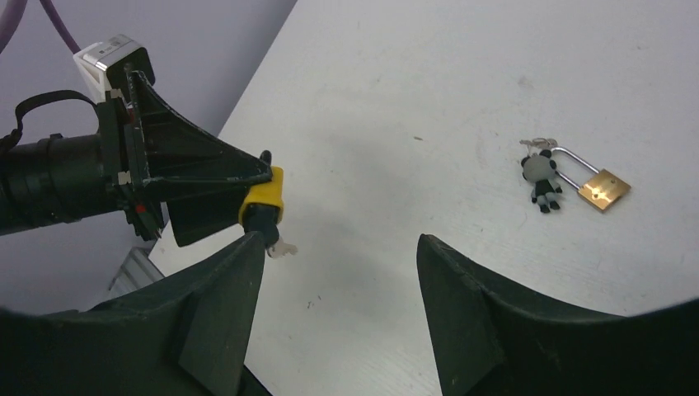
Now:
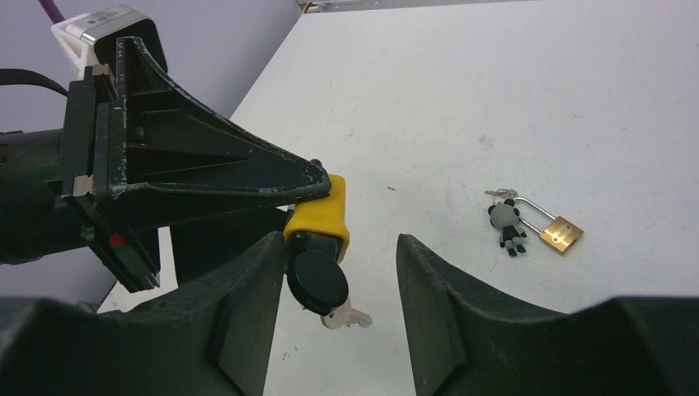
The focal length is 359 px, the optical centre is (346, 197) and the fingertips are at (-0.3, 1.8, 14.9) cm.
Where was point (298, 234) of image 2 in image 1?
[251, 205]
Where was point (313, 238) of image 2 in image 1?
[260, 207]
